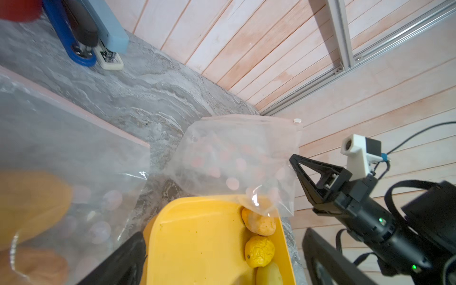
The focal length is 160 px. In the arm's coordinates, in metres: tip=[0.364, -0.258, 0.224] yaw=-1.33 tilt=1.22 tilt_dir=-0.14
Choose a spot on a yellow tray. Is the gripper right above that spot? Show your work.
Yellow tray: at (197, 235)
Where the gripper would land: (115, 250)
Gap right in the picture ~ 0.131 m
Gap up in the picture ~ 0.026 m
Picture right, in the arm's axes = (cos(yaw), sin(yaw)) = (cos(-1.33), sin(-1.33)) = (0.238, -0.971)
Picture up, in the arm's axes = (-sin(yaw), cos(yaw)) = (0.971, 0.238)
Move = gap right * picture right + gap up * picture up = 0.131 * (0.238, -0.971) + 0.026 * (0.971, 0.238) = (0.056, -0.121) m
Target = tip + move = (0.364, -0.258) + (0.056, -0.121) = (0.420, -0.379) m
Distance to move = sqrt(0.056**2 + (-0.121)**2) = 0.133 m
Lined up (within 0.02 m)? 0.133 >= 0.02, so no
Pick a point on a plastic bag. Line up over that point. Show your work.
Plastic bag: at (75, 165)
Where the gripper would land: (115, 250)
Gap right in the picture ~ -0.080 m
Gap up in the picture ~ 0.089 m
Picture right, in the arm's axes = (cos(yaw), sin(yaw)) = (cos(-1.33), sin(-1.33)) = (0.238, -0.971)
Picture up, in the arm's axes = (-sin(yaw), cos(yaw)) = (0.971, 0.238)
Move = gap right * picture right + gap up * picture up = -0.080 * (0.238, -0.971) + 0.089 * (0.971, 0.238) = (0.067, 0.099) m
Target = tip + move = (0.364, -0.258) + (0.067, 0.099) = (0.431, -0.159) m
Distance to move = sqrt(0.067**2 + 0.099**2) = 0.120 m
Lined up before moving (within 0.02 m)? 0.120 >= 0.02, so no
